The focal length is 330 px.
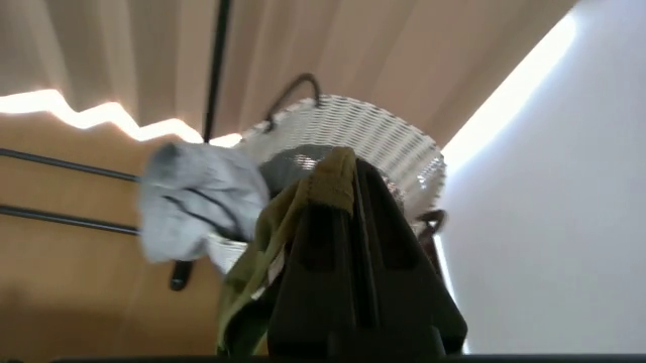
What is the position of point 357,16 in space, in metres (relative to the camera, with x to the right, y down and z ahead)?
(0.096, -0.429, 0.849)

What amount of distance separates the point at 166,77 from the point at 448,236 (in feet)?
3.041

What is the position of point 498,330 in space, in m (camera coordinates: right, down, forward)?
(0.409, 0.346, 0.748)

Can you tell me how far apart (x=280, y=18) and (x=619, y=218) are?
82.9 centimetres

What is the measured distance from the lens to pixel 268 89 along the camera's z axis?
1.007 meters

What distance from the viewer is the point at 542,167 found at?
2.293 feet

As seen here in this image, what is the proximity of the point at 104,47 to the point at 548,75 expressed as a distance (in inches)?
42.30

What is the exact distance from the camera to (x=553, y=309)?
635mm

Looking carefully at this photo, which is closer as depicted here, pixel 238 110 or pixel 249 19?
pixel 249 19

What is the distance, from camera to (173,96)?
3.171 ft

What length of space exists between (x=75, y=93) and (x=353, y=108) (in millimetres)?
771

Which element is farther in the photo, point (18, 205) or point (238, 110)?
point (238, 110)

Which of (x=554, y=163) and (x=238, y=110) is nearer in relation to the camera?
(x=554, y=163)

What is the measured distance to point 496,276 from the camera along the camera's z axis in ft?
2.540

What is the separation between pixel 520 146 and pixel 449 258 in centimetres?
36.1

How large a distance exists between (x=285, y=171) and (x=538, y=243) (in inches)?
21.89

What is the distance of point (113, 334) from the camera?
0.635 metres

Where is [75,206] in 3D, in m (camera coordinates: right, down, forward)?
(-0.562, 0.058, 0.737)

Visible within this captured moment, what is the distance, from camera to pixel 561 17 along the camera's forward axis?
0.691 m

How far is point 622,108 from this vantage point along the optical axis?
575mm

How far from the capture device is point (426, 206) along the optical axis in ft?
2.264
